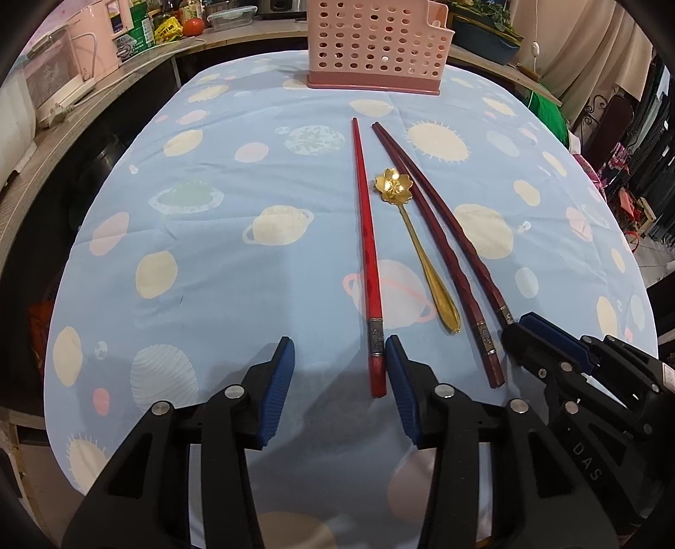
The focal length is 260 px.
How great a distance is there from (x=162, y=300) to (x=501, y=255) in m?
0.228

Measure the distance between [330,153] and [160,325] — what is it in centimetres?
17.8

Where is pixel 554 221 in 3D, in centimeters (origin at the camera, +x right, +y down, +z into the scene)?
(20.8, -5.0, 18.2)

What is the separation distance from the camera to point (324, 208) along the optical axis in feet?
0.553

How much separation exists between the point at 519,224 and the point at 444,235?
8.5 centimetres

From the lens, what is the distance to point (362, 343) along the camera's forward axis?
129mm

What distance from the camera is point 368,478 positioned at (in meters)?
0.096

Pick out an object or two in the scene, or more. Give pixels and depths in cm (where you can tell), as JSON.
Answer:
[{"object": "gold flower-bowl spoon", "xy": [422, 253], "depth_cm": 15.6}, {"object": "red chopstick", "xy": [367, 236], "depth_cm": 15.7}, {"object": "pink perforated basket", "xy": [375, 46]}, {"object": "blue planet-print tablecloth", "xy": [202, 262], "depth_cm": 14.5}]

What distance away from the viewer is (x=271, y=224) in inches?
6.30

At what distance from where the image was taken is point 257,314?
13.3 cm

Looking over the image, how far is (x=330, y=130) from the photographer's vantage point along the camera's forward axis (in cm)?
21.4

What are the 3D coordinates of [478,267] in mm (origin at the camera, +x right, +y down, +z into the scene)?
(91, -4, 151)

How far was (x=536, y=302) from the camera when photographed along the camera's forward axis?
144 millimetres

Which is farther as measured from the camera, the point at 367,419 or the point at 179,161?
the point at 179,161

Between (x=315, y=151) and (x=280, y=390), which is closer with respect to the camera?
(x=280, y=390)

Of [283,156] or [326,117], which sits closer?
[283,156]

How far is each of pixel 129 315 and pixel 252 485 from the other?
124 mm

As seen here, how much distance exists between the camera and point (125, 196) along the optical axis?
0.564 ft
